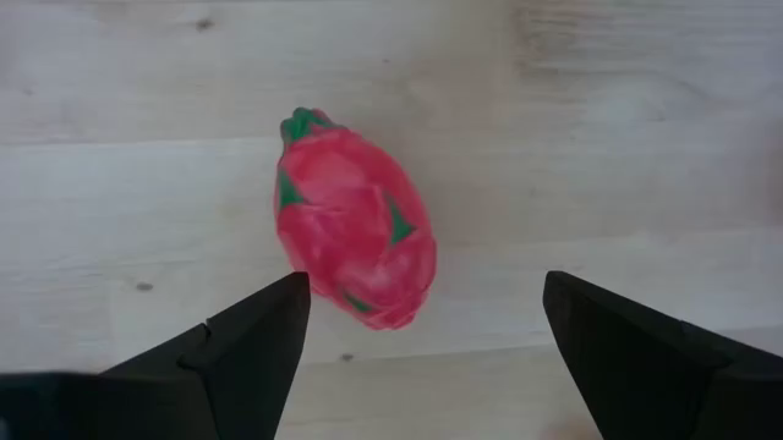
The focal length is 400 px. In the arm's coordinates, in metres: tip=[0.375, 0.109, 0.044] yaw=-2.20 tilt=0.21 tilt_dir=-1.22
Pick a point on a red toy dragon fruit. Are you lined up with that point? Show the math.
Red toy dragon fruit: at (356, 236)
Where the gripper would land: (426, 284)
Offset right in the image ≈ -0.021 m
Offset up in the image ≈ 0.015 m
Image right, in the arm's axes = (cos(yaw), sin(yaw)) = (cos(-2.20), sin(-2.20)) = (-0.589, -0.808)
Image up, in the arm's axes = (-sin(yaw), cos(yaw)) = (0.808, -0.589)
Move = offset right · image right + offset up · image up = -0.021 · (-0.589, -0.808) + 0.015 · (0.808, -0.589) = (0.024, 0.008) m
Goal = tip + move = (0.375, 0.109) + (0.024, 0.008) = (0.399, 0.117) m
Length of the move = √(0.024² + 0.008²) = 0.025 m
Lined up (within 0.02 m)? 0.025 ≥ 0.02, so no
